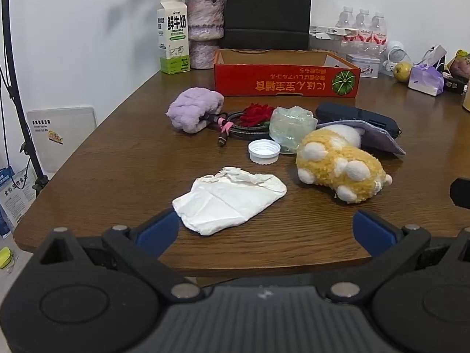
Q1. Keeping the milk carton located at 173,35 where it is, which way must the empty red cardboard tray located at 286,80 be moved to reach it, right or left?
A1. Left.

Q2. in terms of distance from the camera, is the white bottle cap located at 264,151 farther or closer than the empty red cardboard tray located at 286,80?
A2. Closer.

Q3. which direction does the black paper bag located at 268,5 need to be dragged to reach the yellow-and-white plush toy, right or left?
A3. Right.

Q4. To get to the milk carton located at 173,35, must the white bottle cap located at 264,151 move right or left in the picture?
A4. Left.

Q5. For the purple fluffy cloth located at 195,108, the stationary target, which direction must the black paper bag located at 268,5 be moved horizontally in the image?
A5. Left.

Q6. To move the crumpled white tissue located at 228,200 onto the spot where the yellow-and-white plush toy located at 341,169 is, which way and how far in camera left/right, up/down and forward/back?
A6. Right by 11.6 cm, up by 3.1 cm and forward by 0.5 cm.

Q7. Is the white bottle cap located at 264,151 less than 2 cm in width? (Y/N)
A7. N.

